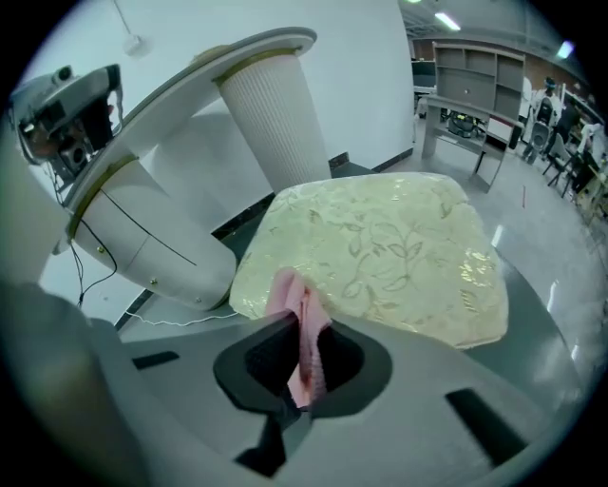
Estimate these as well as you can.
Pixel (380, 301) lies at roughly 4.5 inches from the camera.
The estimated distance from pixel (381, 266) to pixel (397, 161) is 71.9 inches.
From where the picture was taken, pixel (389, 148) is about 47.0 inches away.
